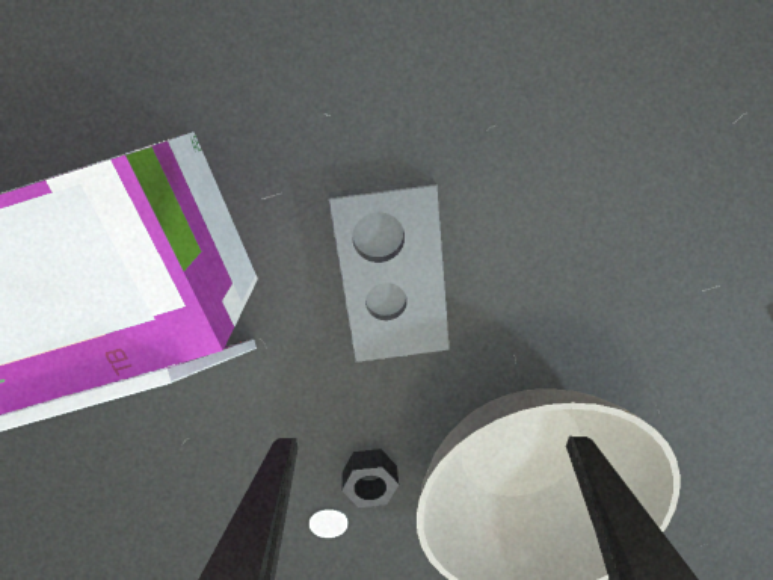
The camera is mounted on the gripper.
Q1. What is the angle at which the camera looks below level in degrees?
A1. 66 deg.

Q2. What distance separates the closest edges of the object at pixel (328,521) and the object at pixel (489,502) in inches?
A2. 2.2 inches.

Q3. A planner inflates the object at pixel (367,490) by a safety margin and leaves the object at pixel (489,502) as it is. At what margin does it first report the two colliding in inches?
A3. 0.7 inches.

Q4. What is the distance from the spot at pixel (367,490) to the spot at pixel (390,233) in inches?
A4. 5.6 inches.

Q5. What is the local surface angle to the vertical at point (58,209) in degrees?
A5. 90 deg.

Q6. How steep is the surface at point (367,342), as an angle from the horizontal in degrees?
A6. 0 deg.

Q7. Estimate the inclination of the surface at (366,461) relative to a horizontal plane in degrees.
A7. 88 deg.

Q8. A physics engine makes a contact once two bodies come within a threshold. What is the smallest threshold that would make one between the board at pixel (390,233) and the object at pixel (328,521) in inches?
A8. 4.0 inches.

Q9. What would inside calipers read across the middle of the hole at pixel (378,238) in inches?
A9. 0.8 inches.

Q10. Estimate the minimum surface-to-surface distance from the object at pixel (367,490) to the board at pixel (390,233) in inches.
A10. 2.4 inches.

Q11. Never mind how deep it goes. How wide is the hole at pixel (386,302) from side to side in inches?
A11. 0.7 inches.

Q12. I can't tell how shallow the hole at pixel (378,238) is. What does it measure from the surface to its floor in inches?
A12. 0.3 inches.

